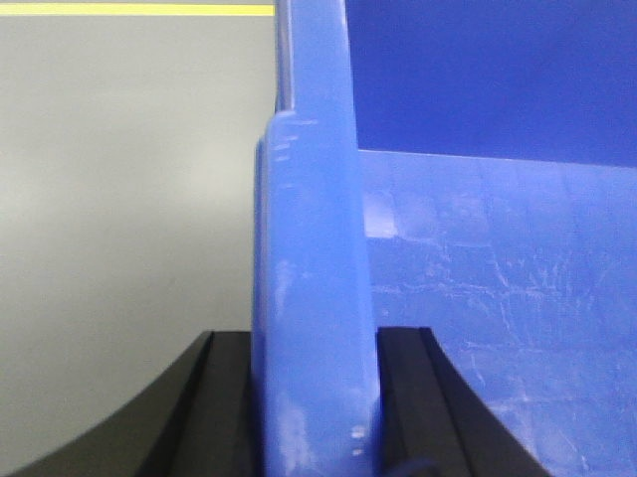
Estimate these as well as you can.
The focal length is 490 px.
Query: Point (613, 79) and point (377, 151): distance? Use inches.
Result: Roughly 5 inches.
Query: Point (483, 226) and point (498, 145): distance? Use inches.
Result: Roughly 2 inches.
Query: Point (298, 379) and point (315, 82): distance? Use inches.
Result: Roughly 2 inches.
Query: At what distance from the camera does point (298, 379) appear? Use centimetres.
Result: Its depth is about 8 centimetres.
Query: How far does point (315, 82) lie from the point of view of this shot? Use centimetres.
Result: That's 10 centimetres.
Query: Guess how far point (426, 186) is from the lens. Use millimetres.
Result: It's 315 millimetres away.
